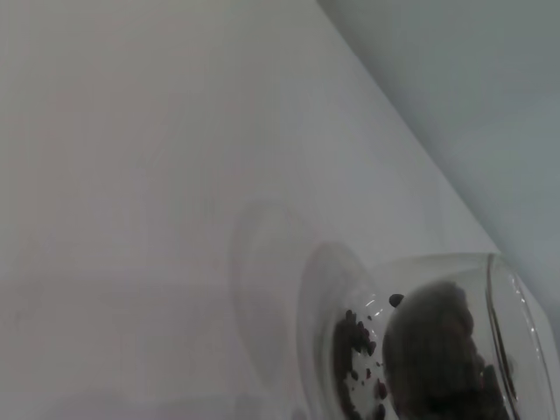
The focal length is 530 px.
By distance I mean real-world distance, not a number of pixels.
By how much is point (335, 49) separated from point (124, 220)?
0.837ft

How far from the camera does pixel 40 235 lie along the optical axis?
14.5 centimetres

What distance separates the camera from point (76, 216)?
15.6 cm

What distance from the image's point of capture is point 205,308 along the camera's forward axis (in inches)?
7.47

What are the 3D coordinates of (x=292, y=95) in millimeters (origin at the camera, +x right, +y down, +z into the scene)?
(10, -65, 297)

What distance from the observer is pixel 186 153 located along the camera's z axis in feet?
0.67

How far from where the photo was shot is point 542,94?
1.452ft

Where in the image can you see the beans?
(437,346)

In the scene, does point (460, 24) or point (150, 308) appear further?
point (460, 24)

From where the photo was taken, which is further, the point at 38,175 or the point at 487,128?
the point at 487,128

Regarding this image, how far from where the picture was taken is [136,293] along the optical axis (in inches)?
6.55

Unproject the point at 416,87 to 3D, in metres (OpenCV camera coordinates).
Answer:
(0.117, -0.103, 0.439)

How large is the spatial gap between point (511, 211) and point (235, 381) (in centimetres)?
48.4

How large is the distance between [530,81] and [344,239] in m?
0.24

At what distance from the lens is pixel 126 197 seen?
0.570 feet

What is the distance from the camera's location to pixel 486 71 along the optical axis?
425 mm

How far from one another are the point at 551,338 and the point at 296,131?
701 mm

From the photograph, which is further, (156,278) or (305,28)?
(305,28)
